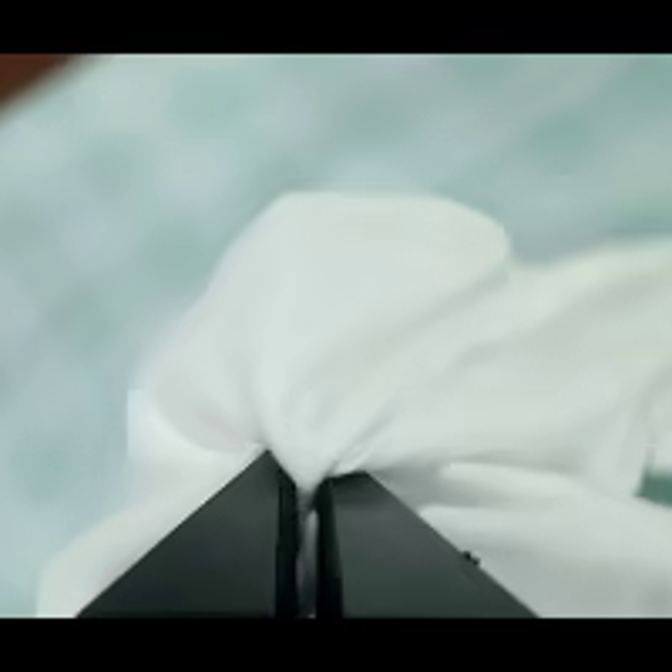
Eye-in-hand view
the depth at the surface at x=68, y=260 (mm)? 510 mm
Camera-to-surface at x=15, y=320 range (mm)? 509 mm
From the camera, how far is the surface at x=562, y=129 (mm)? 499 mm
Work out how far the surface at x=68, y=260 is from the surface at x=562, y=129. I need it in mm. 318 mm
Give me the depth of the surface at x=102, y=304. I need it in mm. 504 mm
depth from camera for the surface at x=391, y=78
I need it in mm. 518 mm
